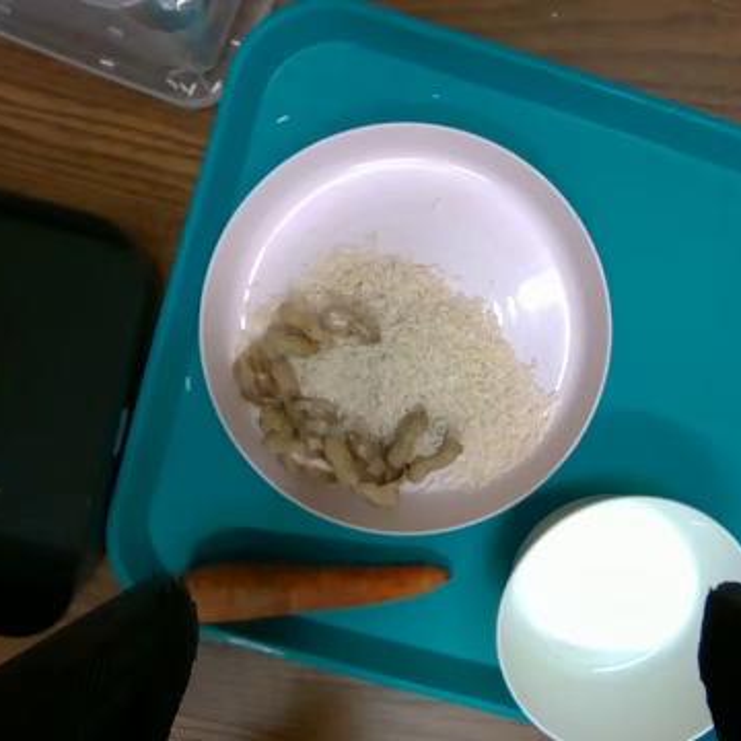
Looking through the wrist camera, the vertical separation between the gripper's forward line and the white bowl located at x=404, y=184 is 14 mm up.
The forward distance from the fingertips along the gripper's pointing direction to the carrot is 156 mm.
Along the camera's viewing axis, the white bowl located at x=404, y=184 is 310 mm out.
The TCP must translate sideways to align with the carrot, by 94 mm to the left.
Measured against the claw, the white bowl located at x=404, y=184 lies left.
